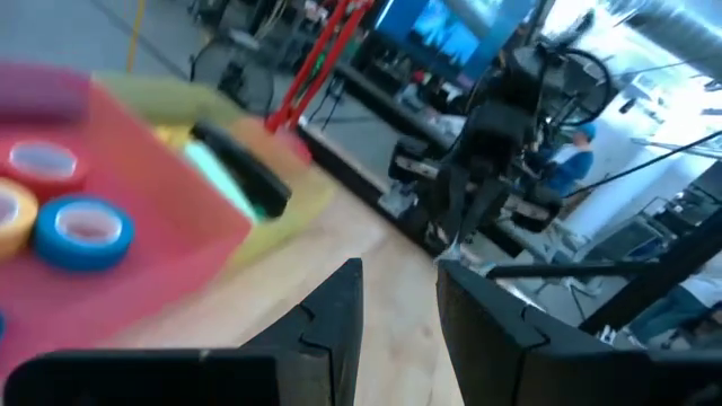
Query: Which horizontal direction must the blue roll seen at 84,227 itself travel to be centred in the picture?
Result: right
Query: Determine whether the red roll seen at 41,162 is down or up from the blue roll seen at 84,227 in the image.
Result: up
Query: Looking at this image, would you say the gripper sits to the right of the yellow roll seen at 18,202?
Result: yes
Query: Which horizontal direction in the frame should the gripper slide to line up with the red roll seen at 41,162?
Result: left
